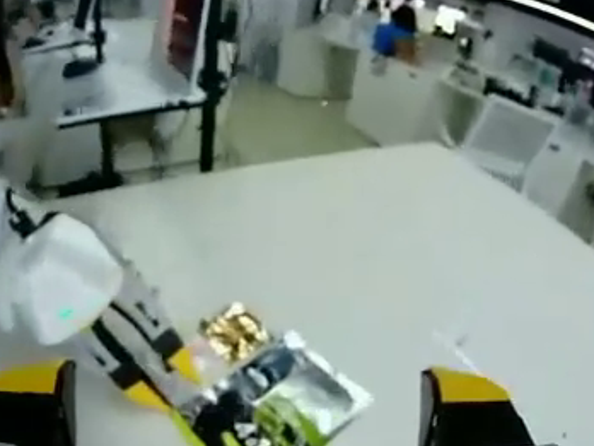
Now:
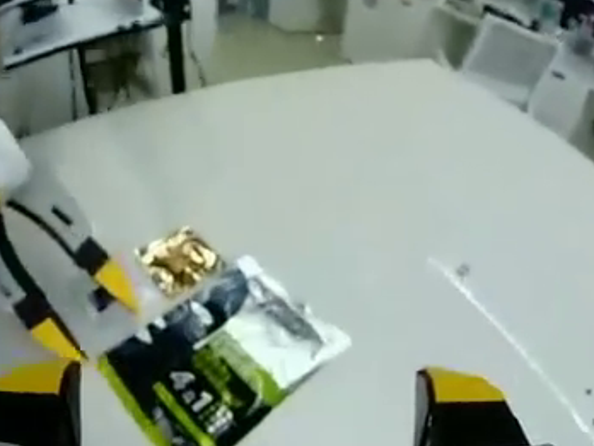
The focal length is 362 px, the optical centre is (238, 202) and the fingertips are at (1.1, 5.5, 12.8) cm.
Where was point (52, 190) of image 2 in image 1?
[135, 287]
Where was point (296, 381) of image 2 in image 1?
[334, 429]
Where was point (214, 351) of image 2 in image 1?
[269, 407]
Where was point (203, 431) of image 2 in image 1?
out of view
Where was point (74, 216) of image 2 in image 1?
[151, 306]
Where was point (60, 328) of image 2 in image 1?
[152, 389]
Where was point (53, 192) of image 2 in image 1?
[136, 288]
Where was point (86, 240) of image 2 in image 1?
[165, 331]
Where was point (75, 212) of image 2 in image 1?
[154, 304]
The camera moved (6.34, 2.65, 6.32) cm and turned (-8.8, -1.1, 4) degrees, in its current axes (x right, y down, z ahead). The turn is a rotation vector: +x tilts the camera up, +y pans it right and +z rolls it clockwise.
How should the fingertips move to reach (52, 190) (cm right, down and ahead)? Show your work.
Same point in image 1: (135, 287)
Lens distortion: too large to triangulate
Depth by eye: about 22.4 cm
Right of the camera: about -12.8 cm
Down from the camera: about -0.8 cm
From the fingertips = (right, down, depth) - fingertips = (-12.8, -0.8, 22.4) - (1.1, 5.5, 12.8) = (-13.9, -6.3, 9.6) cm
Is that point where the fingertips would close? no
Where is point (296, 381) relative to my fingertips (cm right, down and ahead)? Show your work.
Same point in image 1: (334, 429)
Lens distortion: too large to triangulate
Depth by eye: about 23.5 cm
Right of the camera: about 4.1 cm
Down from the camera: about 12.8 cm
From the fingertips = (right, down, depth) - fingertips = (4.1, 12.8, 23.5) - (1.1, 5.5, 12.8) = (3.0, 7.3, 10.7) cm
Is that point where the fingertips would close? no
